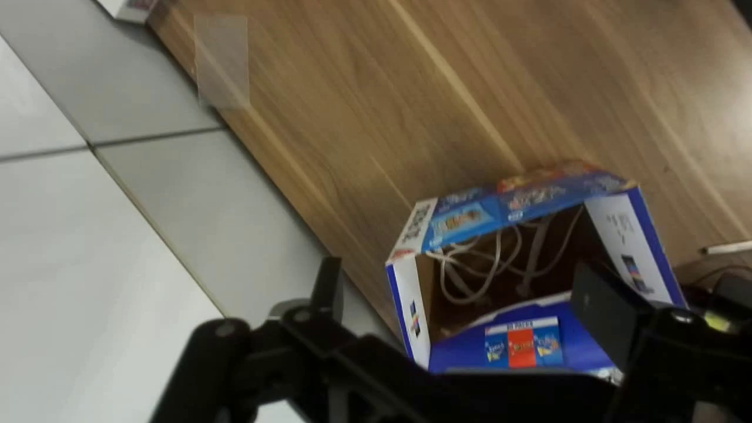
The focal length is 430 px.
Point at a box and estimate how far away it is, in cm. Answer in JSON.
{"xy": [460, 336], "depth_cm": 51.6}
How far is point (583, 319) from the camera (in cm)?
15.4
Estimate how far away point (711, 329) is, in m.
0.11
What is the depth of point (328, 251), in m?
0.74
